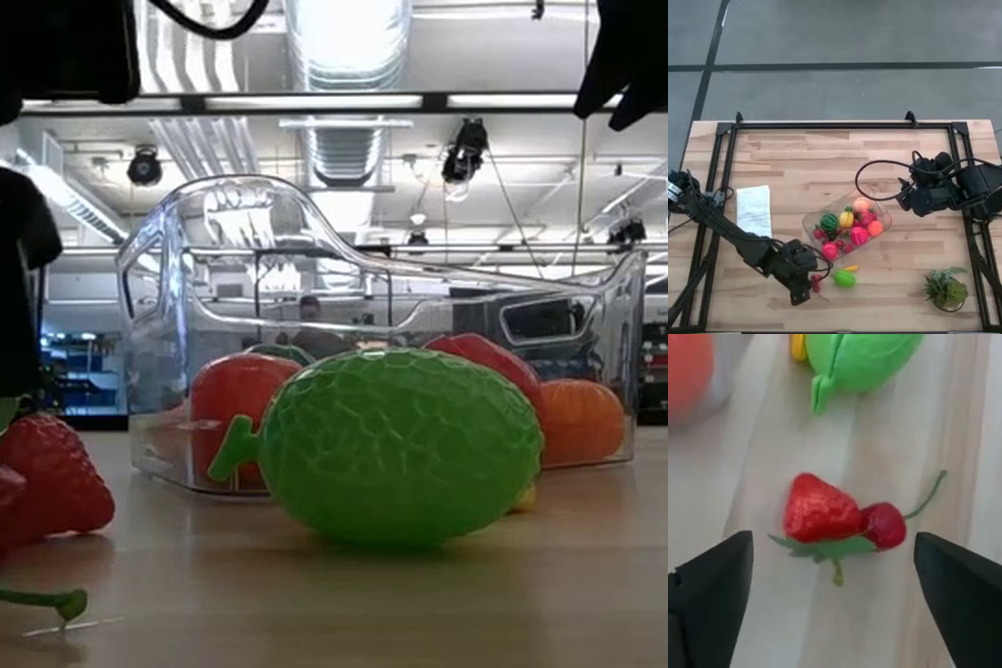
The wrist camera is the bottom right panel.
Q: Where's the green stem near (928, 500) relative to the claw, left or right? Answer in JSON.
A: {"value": "right"}
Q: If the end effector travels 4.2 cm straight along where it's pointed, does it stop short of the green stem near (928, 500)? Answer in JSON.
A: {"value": true}
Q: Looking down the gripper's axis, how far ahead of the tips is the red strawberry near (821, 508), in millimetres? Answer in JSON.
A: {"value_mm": 26}
